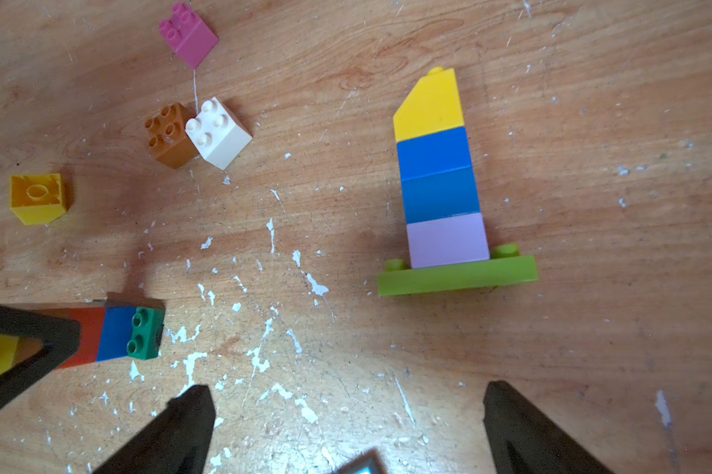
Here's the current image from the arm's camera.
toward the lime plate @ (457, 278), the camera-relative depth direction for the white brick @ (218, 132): closer
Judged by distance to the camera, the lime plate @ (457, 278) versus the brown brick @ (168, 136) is closer.
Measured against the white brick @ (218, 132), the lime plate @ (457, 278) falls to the right in the image.
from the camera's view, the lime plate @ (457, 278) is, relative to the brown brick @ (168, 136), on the right.
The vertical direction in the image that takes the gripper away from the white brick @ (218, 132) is down.
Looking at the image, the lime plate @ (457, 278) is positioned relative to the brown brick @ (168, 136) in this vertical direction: down.
